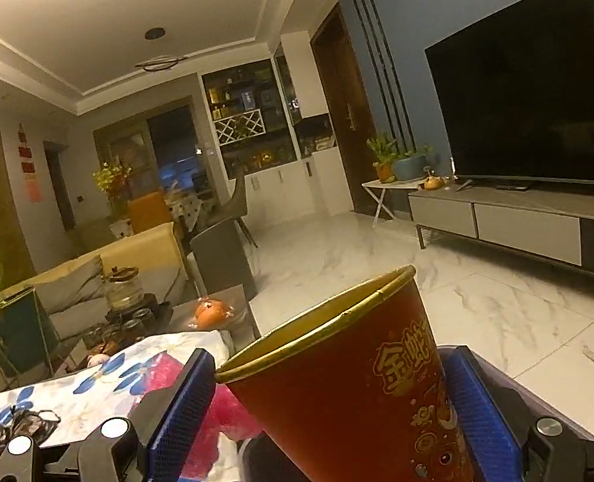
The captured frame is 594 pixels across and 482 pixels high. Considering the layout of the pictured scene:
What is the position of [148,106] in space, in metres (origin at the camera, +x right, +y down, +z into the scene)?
(-2.119, -1.909, 4.609)

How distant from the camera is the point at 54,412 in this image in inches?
15.98

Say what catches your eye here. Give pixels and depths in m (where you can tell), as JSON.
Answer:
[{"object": "low grey media cabinet", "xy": [568, 230], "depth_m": 1.076}, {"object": "black crumpled wrapper", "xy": [13, 430]}]

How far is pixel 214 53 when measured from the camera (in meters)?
4.542

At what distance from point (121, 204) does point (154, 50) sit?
1.920 meters

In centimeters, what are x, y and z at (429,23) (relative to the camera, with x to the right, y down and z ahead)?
(83.3, -146.0, 198.9)

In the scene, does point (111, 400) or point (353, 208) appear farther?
point (353, 208)

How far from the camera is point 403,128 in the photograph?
112.06 inches

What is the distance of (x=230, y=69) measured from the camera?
15.405ft

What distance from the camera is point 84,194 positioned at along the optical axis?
454.8 centimetres

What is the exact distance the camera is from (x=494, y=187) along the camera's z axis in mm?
1789

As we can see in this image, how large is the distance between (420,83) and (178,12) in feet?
8.331

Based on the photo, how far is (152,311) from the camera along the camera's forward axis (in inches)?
41.67

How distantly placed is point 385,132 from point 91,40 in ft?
10.281

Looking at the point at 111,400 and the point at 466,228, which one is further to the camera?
the point at 466,228

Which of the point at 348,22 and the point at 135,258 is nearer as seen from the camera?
the point at 135,258

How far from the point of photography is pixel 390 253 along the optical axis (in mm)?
2472

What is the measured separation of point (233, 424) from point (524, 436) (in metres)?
0.137
